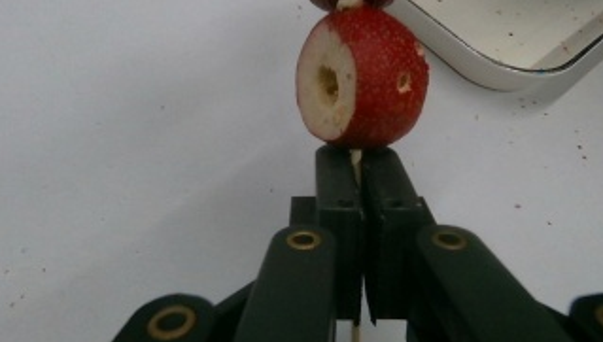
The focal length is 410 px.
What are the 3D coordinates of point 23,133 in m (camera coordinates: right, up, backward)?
(-0.093, 0.013, -0.137)

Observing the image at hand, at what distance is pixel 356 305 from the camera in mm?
77

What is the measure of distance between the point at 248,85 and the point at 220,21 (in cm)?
3.7

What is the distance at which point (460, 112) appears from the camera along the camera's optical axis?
160 millimetres

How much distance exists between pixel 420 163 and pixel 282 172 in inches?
1.95

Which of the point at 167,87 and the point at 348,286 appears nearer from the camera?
the point at 348,286

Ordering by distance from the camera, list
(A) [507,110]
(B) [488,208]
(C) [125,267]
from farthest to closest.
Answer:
(A) [507,110]
(B) [488,208]
(C) [125,267]

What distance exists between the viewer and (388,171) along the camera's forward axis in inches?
3.26

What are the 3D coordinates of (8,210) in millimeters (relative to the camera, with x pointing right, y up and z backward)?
(-88, -12, -124)

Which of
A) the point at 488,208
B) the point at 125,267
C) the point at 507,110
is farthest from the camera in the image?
the point at 507,110

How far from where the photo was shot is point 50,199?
0.417 ft

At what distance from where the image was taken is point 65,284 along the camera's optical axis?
0.380 feet

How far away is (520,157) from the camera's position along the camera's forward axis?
0.497 feet

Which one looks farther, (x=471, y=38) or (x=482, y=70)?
(x=471, y=38)

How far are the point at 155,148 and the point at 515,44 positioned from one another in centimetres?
15.8

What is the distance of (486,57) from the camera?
0.488 feet

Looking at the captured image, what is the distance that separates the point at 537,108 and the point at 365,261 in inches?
4.96

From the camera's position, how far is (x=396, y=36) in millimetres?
70

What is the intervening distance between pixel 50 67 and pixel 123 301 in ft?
0.311

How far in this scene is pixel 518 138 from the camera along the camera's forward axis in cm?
15.6

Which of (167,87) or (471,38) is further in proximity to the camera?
(471,38)

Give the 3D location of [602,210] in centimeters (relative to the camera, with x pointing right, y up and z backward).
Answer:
(10.7, -1.4, -14.4)

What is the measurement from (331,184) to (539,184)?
4.07 inches
